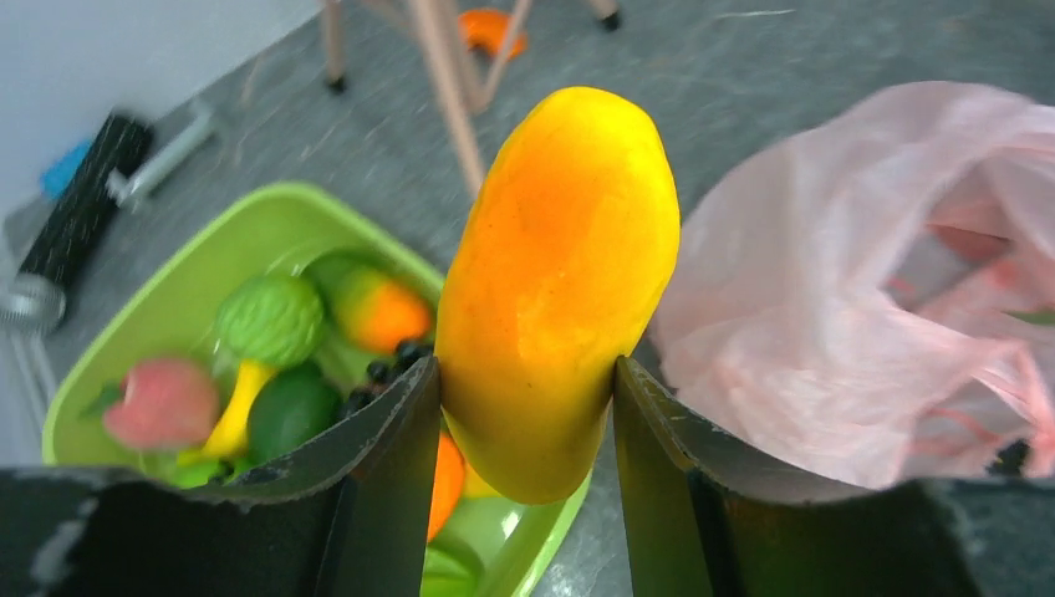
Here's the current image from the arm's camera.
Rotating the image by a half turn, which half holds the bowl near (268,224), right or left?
right

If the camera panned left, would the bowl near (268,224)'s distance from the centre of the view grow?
no

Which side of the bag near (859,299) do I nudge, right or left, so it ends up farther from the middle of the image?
left

